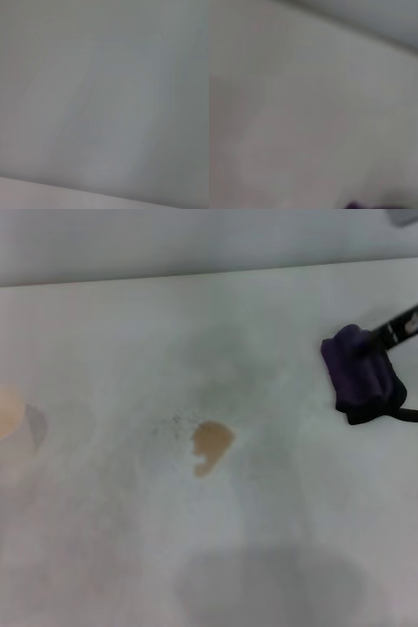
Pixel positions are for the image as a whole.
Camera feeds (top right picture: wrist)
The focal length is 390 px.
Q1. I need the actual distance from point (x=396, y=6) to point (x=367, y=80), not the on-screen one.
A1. ~2.8 in

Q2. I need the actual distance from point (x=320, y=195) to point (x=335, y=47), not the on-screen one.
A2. ~5.3 in

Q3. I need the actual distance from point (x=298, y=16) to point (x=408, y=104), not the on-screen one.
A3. ~5.1 in

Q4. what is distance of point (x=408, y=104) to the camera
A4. Depth: 13.7 in.

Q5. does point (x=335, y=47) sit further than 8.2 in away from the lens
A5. Yes

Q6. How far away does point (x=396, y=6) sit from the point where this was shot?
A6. Around 13.9 in.

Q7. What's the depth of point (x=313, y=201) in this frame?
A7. It's roughly 11.7 in from the lens.

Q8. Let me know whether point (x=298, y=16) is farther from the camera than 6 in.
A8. Yes

